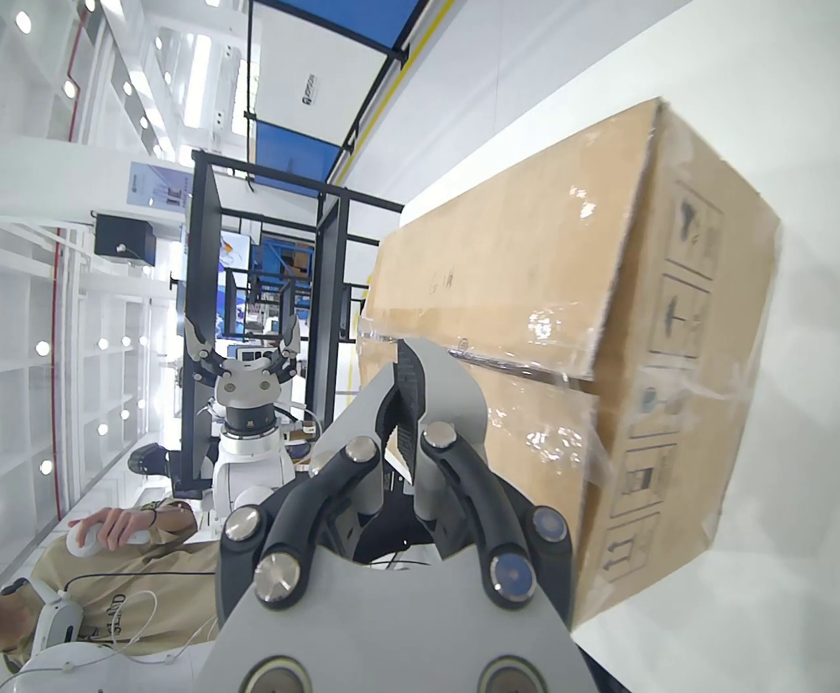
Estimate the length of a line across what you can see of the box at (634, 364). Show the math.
Real size ≈ 25.8 cm
Endpoints: (495, 175), (725, 486)
Apparent size = √((725 - 495)² + (486 - 175)²) = 387 px
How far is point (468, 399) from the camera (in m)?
0.095
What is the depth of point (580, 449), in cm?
13.8
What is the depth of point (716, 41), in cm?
20.6
